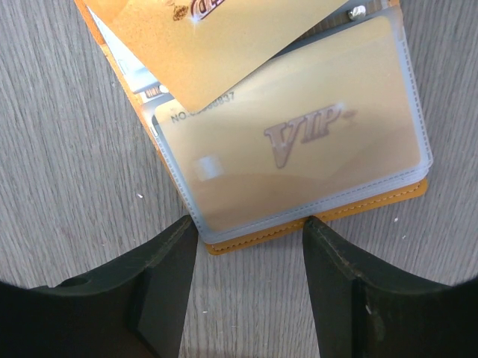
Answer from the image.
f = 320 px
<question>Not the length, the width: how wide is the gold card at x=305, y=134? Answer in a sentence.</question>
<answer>The gold card at x=305, y=134 is roughly 55 mm across.</answer>
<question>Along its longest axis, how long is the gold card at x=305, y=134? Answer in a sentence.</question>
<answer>The true length of the gold card at x=305, y=134, not its pixel size, is 87 mm.</answer>
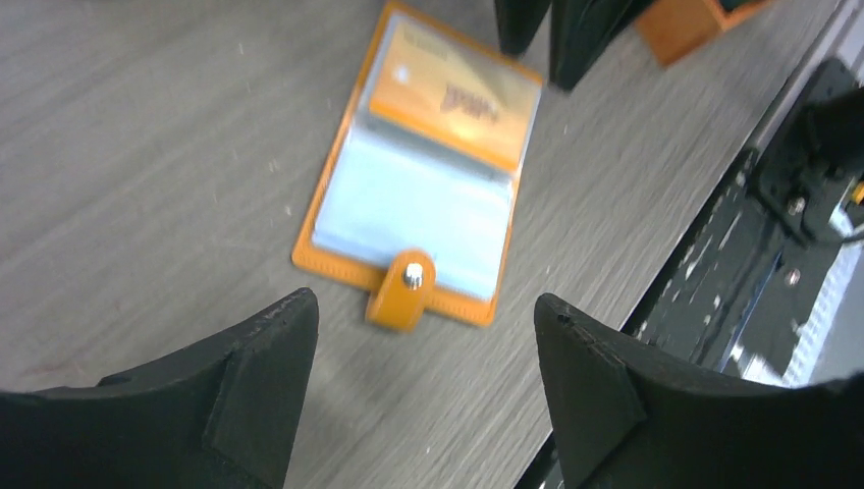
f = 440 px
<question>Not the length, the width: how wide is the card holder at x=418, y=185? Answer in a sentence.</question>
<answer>The card holder at x=418, y=185 is roughly 101 mm across.</answer>
